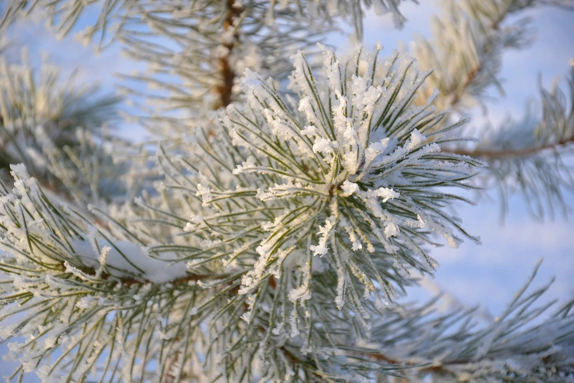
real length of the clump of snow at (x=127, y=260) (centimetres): 4.2
